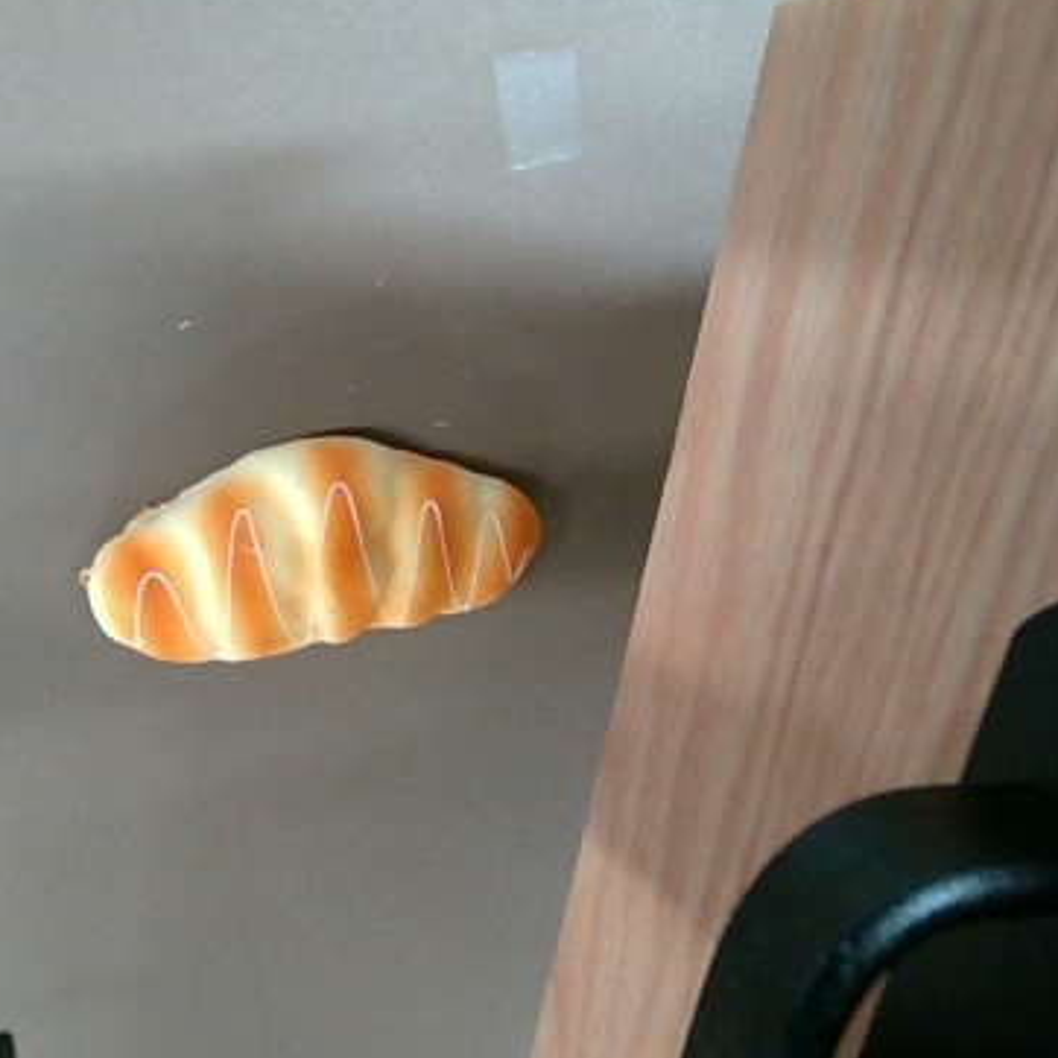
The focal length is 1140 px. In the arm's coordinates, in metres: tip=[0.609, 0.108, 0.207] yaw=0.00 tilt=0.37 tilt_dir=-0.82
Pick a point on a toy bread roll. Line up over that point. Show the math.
Toy bread roll: pixel (308, 547)
Where the gripper would land: (219, 568)
Gap right in the picture ~ 0.025 m
Gap up in the picture ~ 0.003 m
Picture right, in the arm's axes = (cos(yaw), sin(yaw)) = (cos(0.00), sin(0.00)) = (1.000, 0.000)
Picture up, in the arm's axes = (-sin(yaw), cos(yaw)) = (0.000, 1.000)
Move = gap right * picture right + gap up * picture up = 0.025 * (1.000, 0.000) + 0.003 * (0.000, 1.000) = (0.025, 0.003) m
Goal = tip + move = (0.609, 0.108) + (0.025, 0.003) = (0.634, 0.111) m
Length of the move = sqrt(0.025**2 + 0.003**2) = 0.025 m
Lined up before the move (within 0.02 m)? 0.025 >= 0.02, so no
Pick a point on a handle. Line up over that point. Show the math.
Handle: pixel (889, 939)
Where the gripper would land: (219, 568)
Gap right in the picture ~ 0.044 m
Gap up in the picture ~ 0.044 m (measured parallel to the ground, though from here the point appears below the landing spot)
Picture right, in the arm's axes = (cos(yaw), sin(yaw)) = (cos(0.00), sin(0.00)) = (1.000, 0.000)
Picture up, in the arm's axes = (-sin(yaw), cos(yaw)) = (0.000, 1.000)
Move = gap right * picture right + gap up * picture up = 0.044 * (1.000, 0.000) + 0.044 * (0.000, 1.000) = (0.044, 0.044) m
Goal = tip + move = (0.609, 0.108) + (0.044, 0.044) = (0.653, 0.152) m
Length of the move = sqrt(0.044**2 + 0.044**2) = 0.062 m
Lined up before the move (within 0.02 m)? 0.062 >= 0.02, so no
